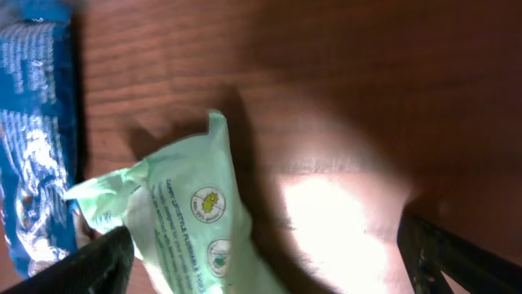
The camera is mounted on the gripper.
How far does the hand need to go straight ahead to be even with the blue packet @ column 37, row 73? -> Approximately 53 millimetres.
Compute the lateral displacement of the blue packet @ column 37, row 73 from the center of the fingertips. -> It comes to 104 millimetres left.
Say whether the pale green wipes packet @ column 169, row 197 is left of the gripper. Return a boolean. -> true
